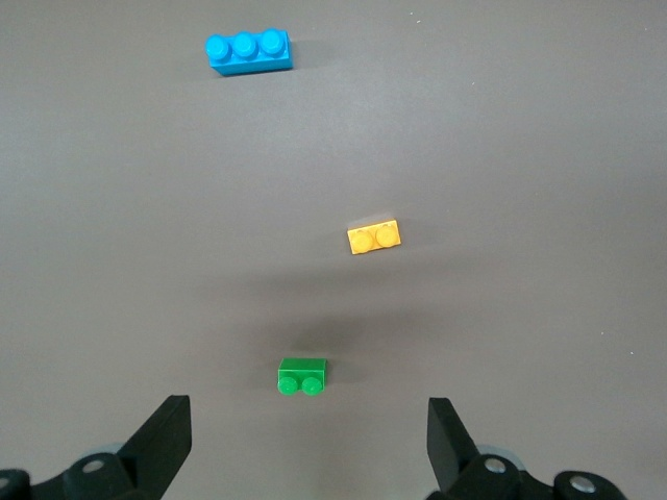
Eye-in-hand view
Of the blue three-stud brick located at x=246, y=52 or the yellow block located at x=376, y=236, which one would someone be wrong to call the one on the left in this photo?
the yellow block

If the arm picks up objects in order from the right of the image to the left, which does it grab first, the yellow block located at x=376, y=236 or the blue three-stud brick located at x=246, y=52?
the yellow block

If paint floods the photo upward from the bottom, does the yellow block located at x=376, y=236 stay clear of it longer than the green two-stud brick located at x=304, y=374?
yes

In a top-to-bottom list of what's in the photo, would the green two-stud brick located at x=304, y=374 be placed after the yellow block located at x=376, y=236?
yes

